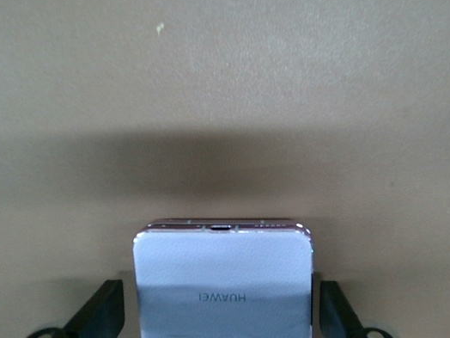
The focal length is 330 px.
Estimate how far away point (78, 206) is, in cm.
14.4
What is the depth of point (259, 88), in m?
0.135
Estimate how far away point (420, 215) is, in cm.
14.5
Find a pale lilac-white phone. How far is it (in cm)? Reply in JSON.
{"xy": [224, 284], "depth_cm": 13.6}
